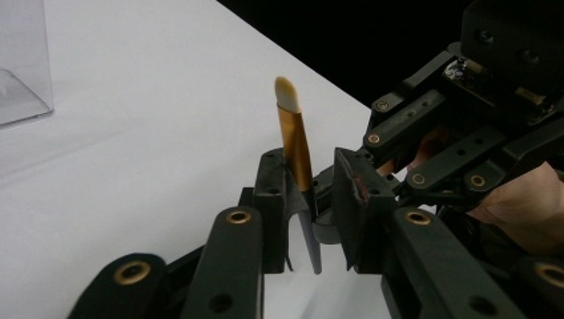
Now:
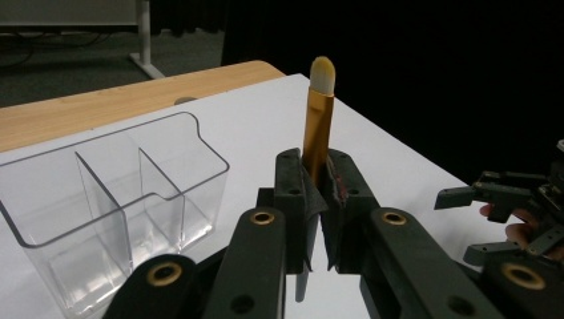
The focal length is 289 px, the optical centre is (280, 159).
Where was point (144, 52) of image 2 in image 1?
out of view
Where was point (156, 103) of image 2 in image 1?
out of view
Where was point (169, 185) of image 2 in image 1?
out of view
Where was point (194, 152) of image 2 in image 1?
out of view
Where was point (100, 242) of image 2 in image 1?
out of view
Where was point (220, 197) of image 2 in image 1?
[40, 50]
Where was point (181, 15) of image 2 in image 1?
out of view
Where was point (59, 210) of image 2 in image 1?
out of view
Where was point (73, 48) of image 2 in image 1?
out of view
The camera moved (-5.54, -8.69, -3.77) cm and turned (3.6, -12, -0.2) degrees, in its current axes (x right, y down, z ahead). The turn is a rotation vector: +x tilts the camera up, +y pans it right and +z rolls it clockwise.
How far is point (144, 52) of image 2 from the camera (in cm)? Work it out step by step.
Same point in image 1: out of view, so can't triangulate
Estimated depth: about 155.1 cm
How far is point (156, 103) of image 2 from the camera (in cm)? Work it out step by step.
Same point in image 1: out of view, so can't triangulate
Estimated depth: about 42.4 cm
